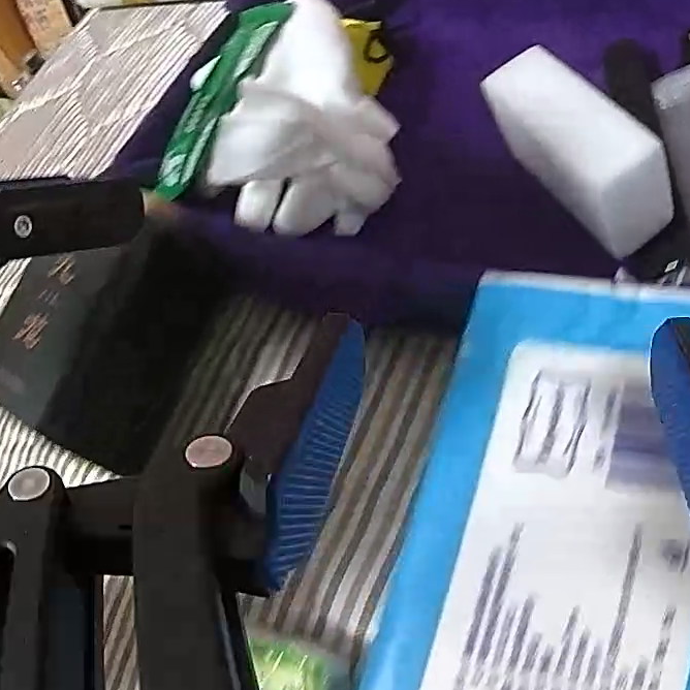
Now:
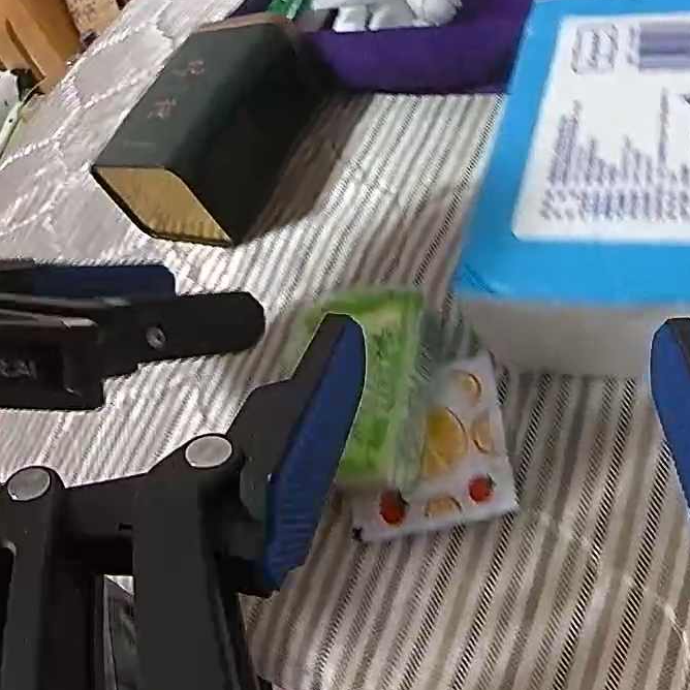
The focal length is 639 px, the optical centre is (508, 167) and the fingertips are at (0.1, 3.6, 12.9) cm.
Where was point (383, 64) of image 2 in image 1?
[294, 279]
